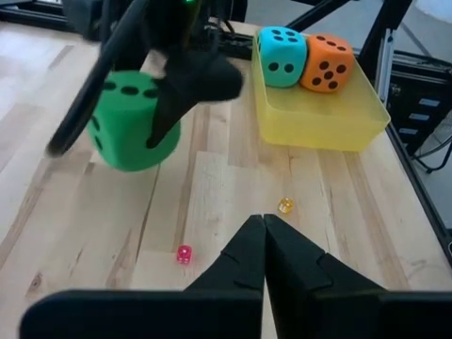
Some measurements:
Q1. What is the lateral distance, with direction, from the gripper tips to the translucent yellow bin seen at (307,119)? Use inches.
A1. 3.4 inches right

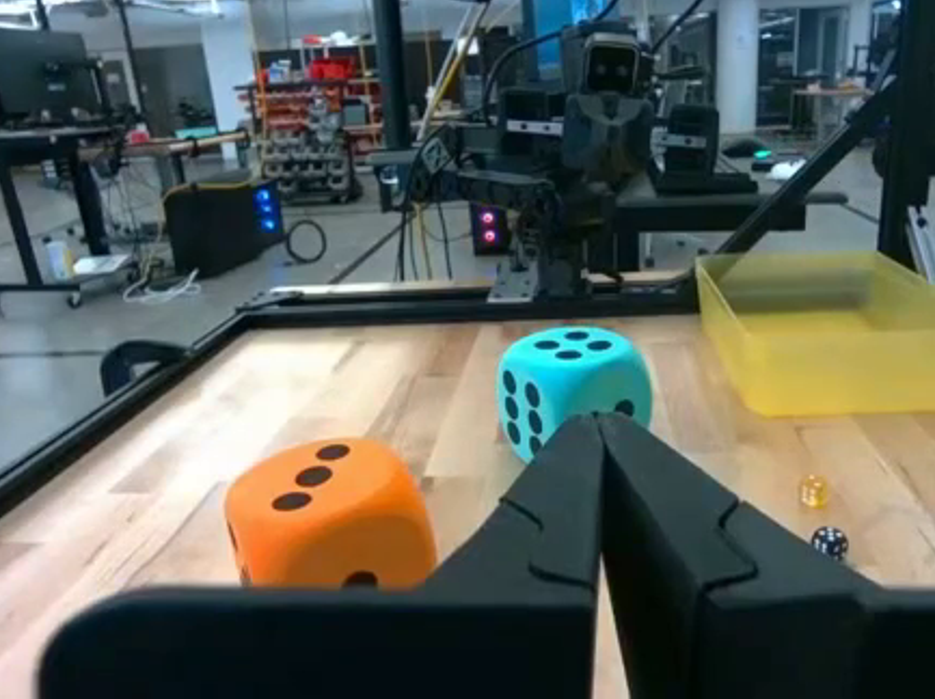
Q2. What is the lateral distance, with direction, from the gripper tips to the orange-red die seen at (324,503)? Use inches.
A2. 4.1 inches left

